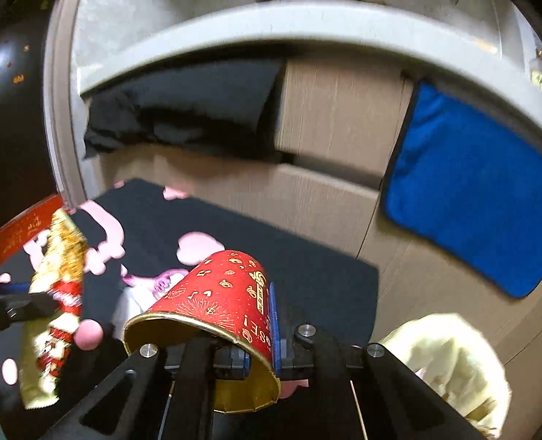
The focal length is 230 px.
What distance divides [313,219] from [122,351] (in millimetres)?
305

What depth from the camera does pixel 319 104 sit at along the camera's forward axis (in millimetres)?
256

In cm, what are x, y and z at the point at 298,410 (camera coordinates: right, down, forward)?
(2.5, 15.9, 13.7)

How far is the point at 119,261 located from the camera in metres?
0.267

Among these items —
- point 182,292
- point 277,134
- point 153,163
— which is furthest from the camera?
point 153,163

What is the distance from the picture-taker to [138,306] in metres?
0.183

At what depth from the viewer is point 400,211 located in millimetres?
256

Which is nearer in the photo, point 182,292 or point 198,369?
point 198,369

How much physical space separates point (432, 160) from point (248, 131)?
23.7cm

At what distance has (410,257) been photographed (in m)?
0.280

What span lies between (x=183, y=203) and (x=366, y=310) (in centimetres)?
35.5

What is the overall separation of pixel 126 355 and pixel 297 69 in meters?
0.388

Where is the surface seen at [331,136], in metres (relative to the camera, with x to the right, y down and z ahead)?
(0.078, -0.108, 0.269)

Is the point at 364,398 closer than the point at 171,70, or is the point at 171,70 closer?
the point at 364,398

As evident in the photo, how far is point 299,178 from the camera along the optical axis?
12.45 inches

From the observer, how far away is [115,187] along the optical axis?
1.517 ft

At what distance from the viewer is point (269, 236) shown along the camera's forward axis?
336 mm

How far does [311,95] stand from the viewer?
255 mm

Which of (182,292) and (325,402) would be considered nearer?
(325,402)

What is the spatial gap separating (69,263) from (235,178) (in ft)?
0.954

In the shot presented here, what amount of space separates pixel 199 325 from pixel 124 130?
1.722 feet

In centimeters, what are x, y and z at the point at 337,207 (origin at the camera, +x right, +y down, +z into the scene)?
(9.3, -1.8, 30.8)

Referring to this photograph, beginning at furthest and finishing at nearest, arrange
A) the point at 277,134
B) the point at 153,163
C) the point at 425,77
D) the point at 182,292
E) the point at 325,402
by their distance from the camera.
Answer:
the point at 153,163
the point at 277,134
the point at 425,77
the point at 182,292
the point at 325,402
